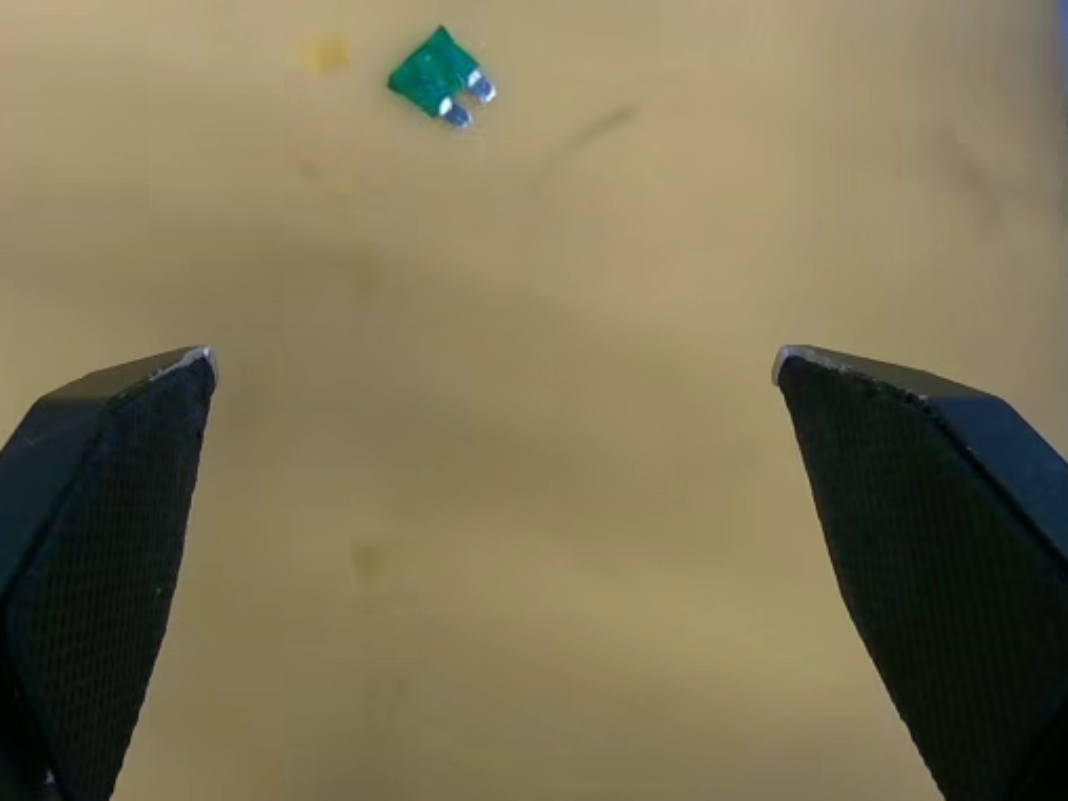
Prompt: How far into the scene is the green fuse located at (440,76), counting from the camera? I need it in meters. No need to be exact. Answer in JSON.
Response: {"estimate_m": 0.18}

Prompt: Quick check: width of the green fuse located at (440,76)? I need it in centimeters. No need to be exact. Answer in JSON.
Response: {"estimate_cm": 2}

